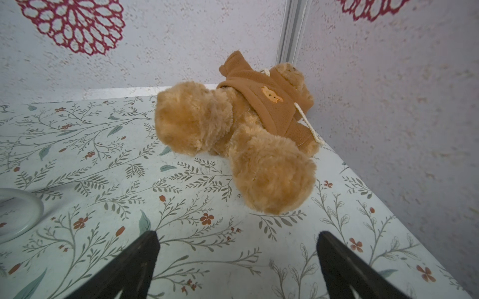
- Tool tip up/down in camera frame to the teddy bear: up
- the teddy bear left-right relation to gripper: left
